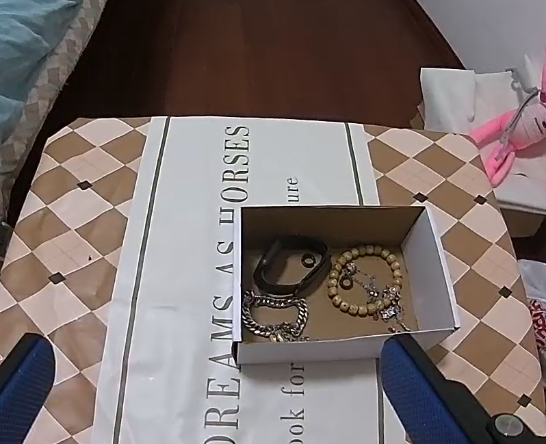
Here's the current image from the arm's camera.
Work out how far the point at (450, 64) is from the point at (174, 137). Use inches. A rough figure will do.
49 inches
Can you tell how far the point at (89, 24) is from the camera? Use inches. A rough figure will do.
28 inches
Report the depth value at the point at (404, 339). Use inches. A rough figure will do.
4 inches
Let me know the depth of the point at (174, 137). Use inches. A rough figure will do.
19 inches
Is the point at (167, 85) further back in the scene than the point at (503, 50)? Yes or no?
Yes
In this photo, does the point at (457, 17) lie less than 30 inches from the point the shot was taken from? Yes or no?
No
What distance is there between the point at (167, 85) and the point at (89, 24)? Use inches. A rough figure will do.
21 inches
